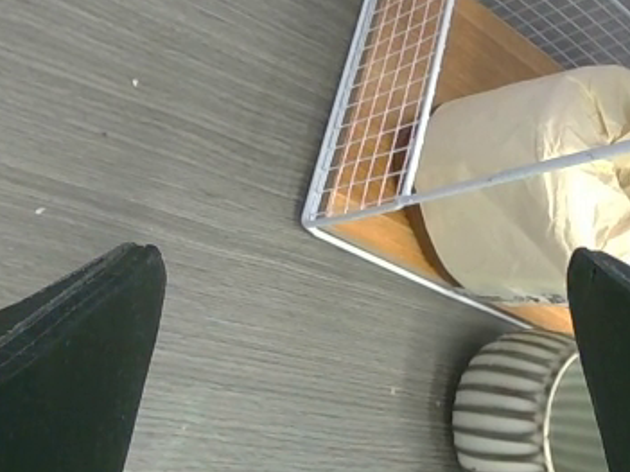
Depth order question: does the spot at column 65, row 435 come after the spot at column 178, row 144 going away from the camera? Yes or no?
no
Depth order question: does the spot at column 243, row 275 come after the spot at column 587, row 236 going away from the camera? Yes or no?
yes
Could you work out the distance between the spot at column 587, row 236 and the spot at column 178, row 144, in m? No need to be exact. Just the number.
0.19
Tell me the distance from the camera to the spot at column 223, row 338. (Unit: m) No need to be exact. Just the number.
0.34
Distance, the spot at column 223, row 338 to the spot at column 20, row 155, in m? No need to be exact. Just the number.
0.12
The spot at column 183, row 411 — depth, in m? No need to be exact. Just the number.
0.33
Are the camera and the spot at column 20, row 155 more than 0.71 metres apart? Yes or no?
no
